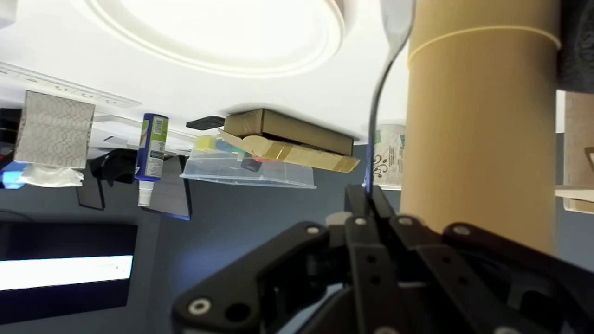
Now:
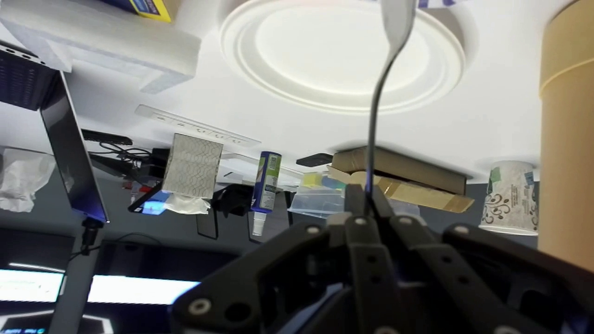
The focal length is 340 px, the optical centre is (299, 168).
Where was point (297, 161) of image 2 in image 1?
[187, 124]
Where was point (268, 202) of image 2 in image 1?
[155, 170]
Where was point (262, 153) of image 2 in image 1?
[145, 115]
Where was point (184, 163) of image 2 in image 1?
[44, 127]
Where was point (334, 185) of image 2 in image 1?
[229, 149]
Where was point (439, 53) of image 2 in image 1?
[319, 15]
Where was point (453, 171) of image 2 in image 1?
[341, 133]
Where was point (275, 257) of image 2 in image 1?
on the gripper
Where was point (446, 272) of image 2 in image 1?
on the gripper
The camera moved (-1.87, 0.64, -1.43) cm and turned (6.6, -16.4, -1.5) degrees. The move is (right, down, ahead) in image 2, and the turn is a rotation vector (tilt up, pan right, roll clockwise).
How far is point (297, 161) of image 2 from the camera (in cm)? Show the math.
Same point in image 1: (187, 124)
Lens distortion: small
Without the rotation = (187, 124) rotated by (-6.6, 16.4, 1.5) degrees = (289, 163)
Disparity in x = 289 - 297 = -8 px, too small to triangulate
Depth by eye ≈ 82.4 cm
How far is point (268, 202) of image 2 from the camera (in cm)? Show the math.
Same point in image 1: (155, 170)
Lens distortion: small
Without the rotation = (155, 170) rotated by (-6.6, 16.4, 1.5) degrees = (259, 206)
Disparity in x = 259 - 268 = -9 px, too small to triangulate
Depth by eye ≈ 76.9 cm
